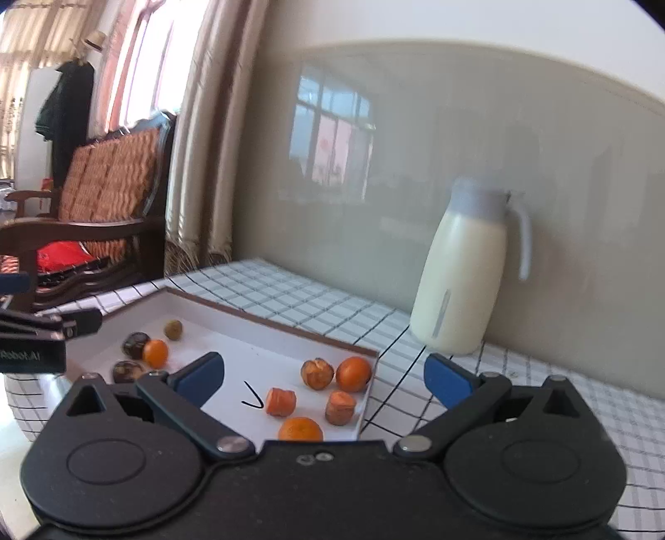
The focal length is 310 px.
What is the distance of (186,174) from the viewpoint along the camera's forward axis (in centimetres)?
69.8

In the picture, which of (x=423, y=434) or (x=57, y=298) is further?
(x=57, y=298)

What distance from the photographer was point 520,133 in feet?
1.410

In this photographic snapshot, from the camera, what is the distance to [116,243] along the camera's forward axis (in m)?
0.843

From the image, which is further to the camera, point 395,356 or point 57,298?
point 57,298

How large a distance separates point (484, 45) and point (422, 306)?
534 mm

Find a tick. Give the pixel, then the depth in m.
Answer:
(260, 406), 0.310 m

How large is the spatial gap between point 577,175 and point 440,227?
0.957 ft

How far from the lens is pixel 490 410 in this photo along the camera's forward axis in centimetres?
6.9

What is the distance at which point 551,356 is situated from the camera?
46.6cm

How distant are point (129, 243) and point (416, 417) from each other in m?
0.907

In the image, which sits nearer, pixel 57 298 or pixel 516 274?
pixel 516 274

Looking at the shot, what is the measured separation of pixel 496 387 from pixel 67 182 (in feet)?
7.942

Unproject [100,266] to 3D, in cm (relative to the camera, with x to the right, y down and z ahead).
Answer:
(-73.1, -5.7, 82.1)

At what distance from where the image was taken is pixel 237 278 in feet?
2.112

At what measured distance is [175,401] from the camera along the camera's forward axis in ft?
0.231

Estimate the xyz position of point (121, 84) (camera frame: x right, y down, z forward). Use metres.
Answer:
(-1.327, -1.300, 1.383)

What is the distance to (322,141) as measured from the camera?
654 millimetres
